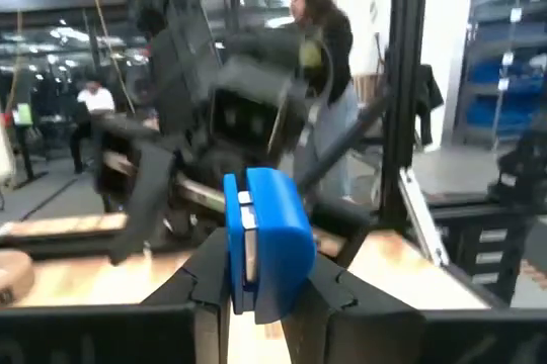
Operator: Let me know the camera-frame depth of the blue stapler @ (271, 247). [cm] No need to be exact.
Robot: 7 centimetres.
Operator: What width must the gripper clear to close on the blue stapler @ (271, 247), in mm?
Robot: roughly 18 millimetres
